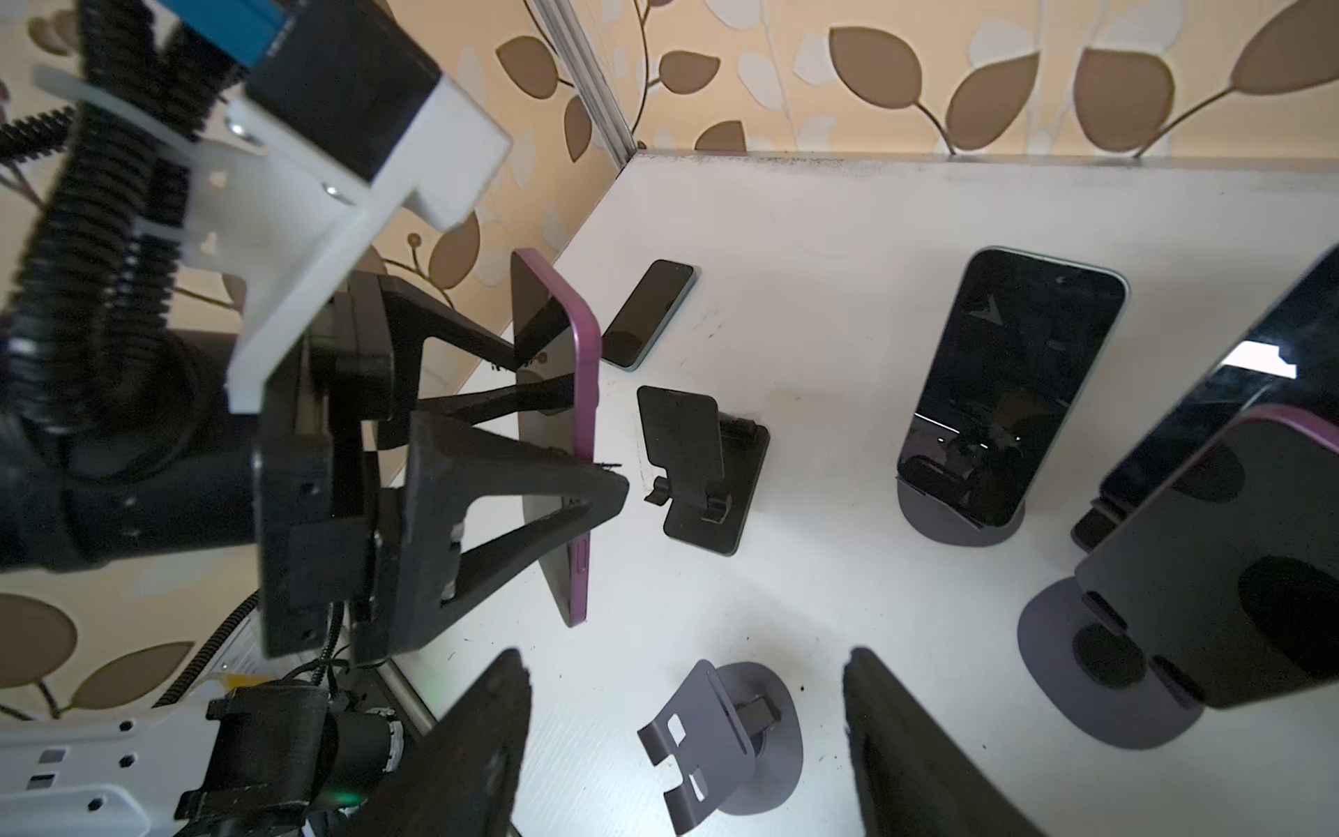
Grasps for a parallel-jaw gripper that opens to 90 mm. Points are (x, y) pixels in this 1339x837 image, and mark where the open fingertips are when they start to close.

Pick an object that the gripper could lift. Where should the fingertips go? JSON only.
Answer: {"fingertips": [[646, 468], [683, 383]]}

